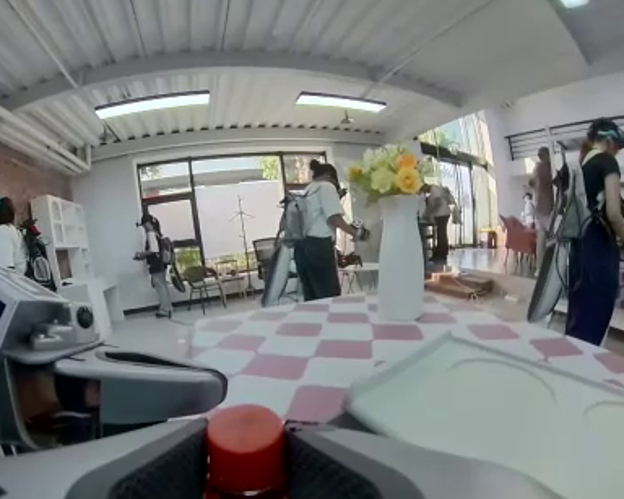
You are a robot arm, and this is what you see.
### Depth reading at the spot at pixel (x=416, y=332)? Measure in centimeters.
That's 42 centimetres.

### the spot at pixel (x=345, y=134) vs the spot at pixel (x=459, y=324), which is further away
The spot at pixel (x=345, y=134) lies farther out.

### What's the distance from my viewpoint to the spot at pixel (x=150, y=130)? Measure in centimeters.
I'd say 330 centimetres.

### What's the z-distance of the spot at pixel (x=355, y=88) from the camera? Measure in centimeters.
337 centimetres, roughly.

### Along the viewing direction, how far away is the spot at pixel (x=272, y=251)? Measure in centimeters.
I'd estimate 390 centimetres.

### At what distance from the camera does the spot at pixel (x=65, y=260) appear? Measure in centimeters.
246 centimetres from the camera.

